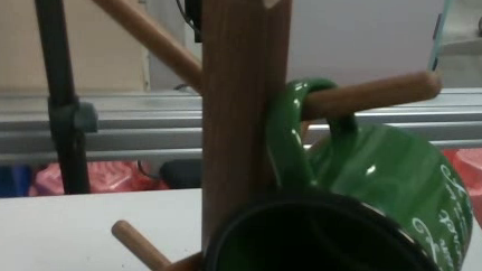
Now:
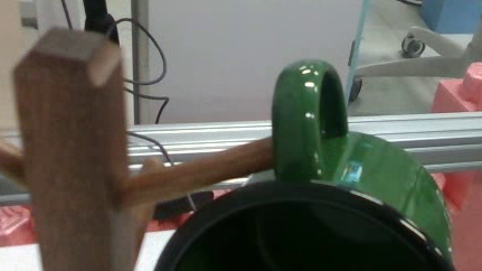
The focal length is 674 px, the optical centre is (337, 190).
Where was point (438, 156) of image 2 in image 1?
out of view
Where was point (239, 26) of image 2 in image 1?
out of view
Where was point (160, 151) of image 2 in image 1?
hidden
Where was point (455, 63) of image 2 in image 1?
out of view
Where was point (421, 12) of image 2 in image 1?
out of view
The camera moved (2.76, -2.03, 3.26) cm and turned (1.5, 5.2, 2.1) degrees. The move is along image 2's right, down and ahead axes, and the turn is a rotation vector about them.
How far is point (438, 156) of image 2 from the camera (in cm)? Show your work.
Same point in image 1: out of view, so can't triangulate
Depth ≈ 91.8 cm
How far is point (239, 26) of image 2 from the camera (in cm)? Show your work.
Same point in image 1: out of view, so can't triangulate
Depth ≈ 95.0 cm
